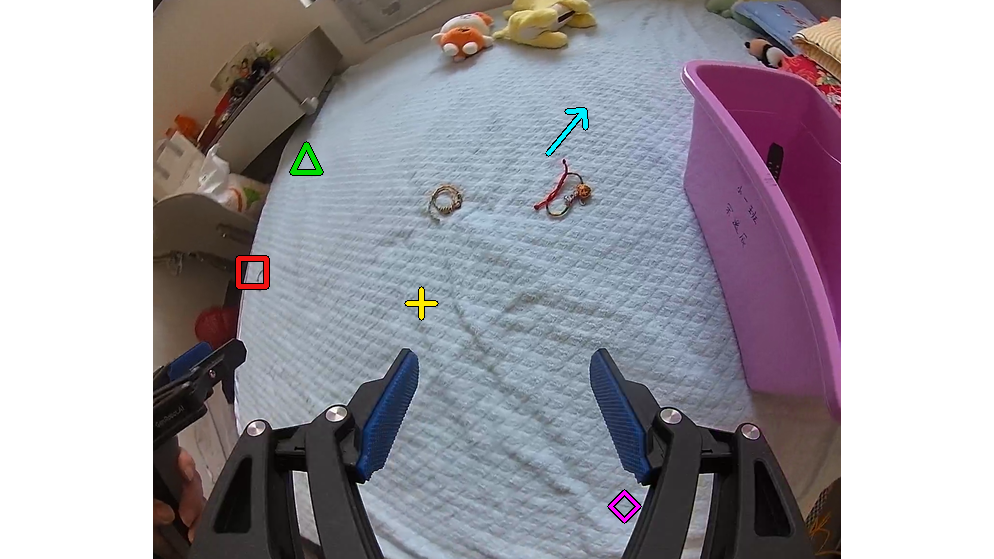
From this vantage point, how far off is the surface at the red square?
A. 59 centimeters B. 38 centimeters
A
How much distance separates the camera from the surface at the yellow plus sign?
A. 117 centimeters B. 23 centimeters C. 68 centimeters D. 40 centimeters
D
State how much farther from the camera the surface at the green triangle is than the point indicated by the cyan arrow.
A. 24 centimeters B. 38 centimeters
A
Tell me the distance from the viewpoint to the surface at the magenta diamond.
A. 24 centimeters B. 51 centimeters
A
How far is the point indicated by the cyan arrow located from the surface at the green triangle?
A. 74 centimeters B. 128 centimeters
A
